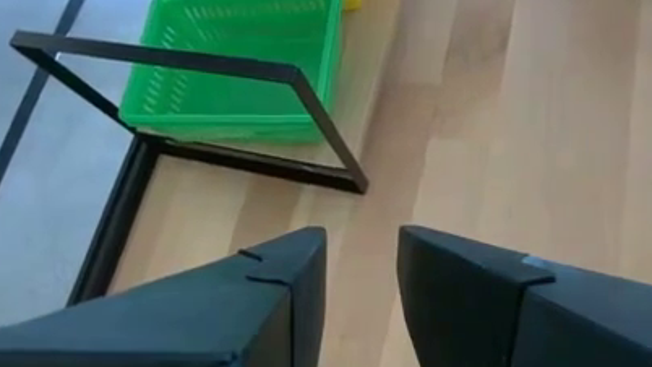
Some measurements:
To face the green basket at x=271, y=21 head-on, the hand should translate 4.6 cm to the left and 1.9 cm up.
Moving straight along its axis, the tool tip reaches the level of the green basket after 34.2 cm.
